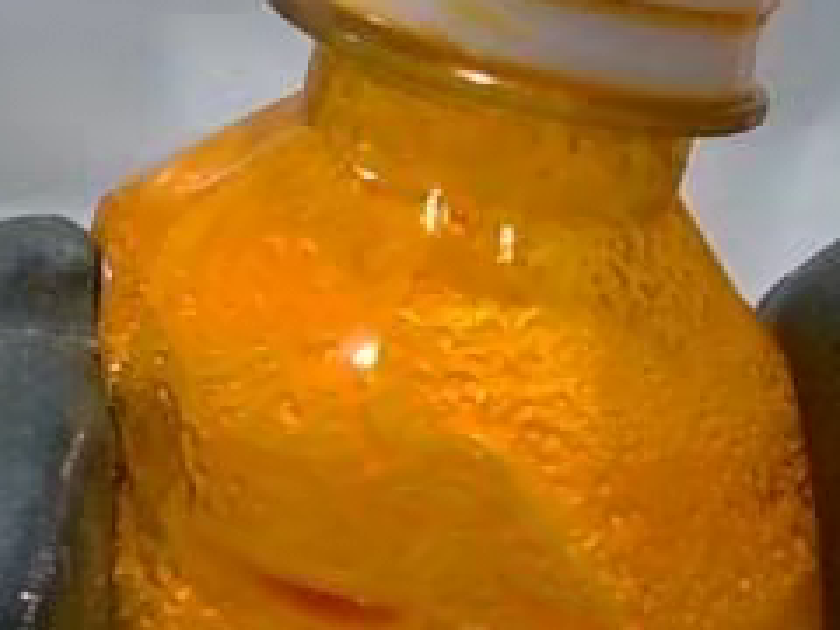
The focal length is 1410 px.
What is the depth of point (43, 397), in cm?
7.5
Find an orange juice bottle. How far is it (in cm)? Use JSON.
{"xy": [470, 530], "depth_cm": 7.4}
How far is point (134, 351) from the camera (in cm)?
8.0
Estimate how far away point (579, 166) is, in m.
0.077
